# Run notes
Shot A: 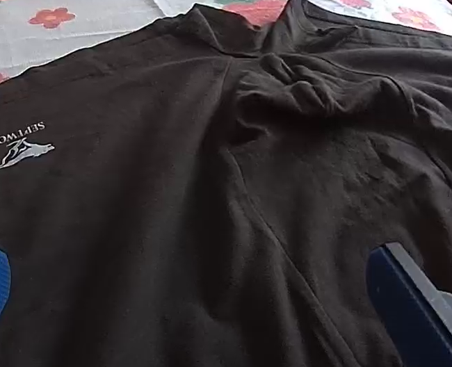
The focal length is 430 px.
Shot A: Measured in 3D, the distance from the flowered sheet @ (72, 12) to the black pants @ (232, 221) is 22.3 cm.
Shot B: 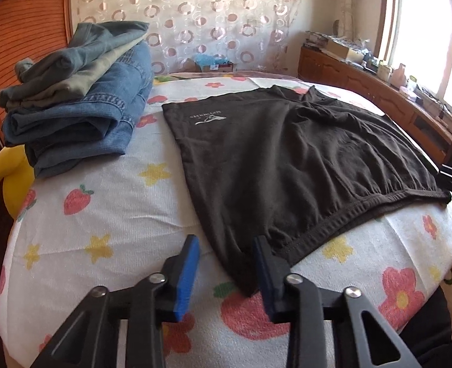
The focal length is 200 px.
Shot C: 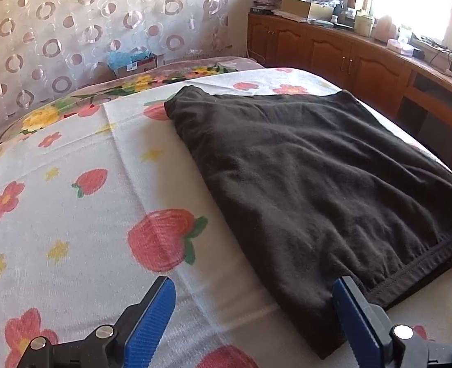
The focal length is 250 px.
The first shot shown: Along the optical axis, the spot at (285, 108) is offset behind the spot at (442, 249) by 3.8 cm.
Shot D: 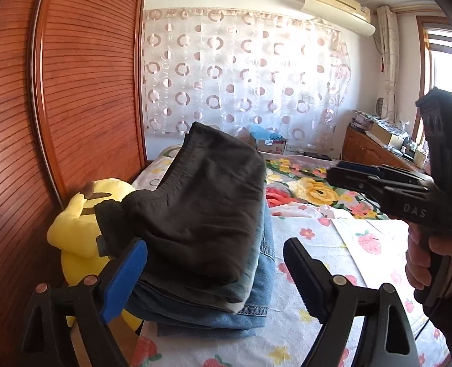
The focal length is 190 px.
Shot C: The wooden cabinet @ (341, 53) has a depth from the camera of 122.3 cm.
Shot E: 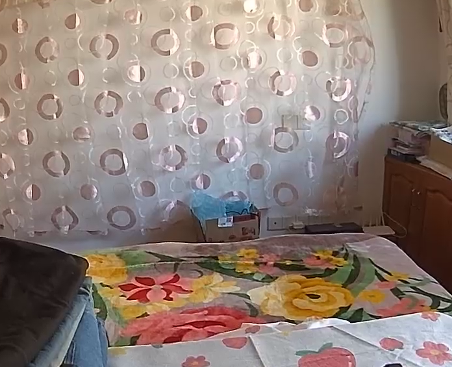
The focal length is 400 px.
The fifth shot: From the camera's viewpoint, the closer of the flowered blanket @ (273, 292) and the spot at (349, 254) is the flowered blanket @ (273, 292).
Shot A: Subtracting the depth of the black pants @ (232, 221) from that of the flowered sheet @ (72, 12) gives 11.6 cm.
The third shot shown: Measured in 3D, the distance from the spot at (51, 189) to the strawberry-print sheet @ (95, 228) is 8.1 cm.
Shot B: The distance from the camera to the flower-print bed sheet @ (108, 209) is 14.0 cm.
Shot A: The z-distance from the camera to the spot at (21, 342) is 13.8 cm.
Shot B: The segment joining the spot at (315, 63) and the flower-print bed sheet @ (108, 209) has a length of 221.0 cm.
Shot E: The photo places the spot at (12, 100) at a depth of 193.7 cm.
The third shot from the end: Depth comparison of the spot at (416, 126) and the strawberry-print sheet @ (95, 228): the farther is the spot at (416, 126).
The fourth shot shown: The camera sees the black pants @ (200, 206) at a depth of 19.5 cm.
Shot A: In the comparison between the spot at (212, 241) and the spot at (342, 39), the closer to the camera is the spot at (212, 241).
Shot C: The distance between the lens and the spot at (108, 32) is 149.3 cm.
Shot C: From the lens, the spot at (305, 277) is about 12.1 cm away.
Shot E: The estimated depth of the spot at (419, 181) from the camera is 198.4 cm.
